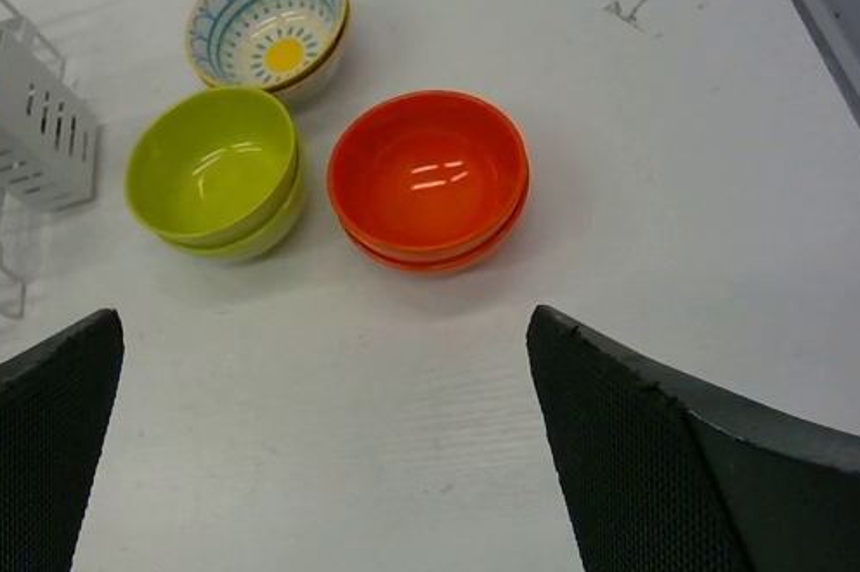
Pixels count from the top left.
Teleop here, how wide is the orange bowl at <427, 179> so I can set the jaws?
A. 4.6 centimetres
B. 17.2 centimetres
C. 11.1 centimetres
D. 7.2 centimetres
C

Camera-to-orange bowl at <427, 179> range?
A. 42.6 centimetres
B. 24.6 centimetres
A

